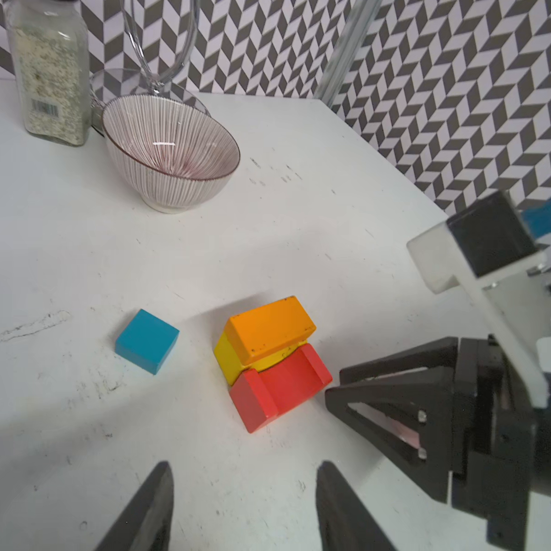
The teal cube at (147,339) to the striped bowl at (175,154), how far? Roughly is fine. Straight line: 20 cm.
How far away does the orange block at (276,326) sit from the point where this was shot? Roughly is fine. Looks like 20 cm.
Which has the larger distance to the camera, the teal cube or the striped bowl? It's the striped bowl.
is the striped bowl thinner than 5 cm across nope
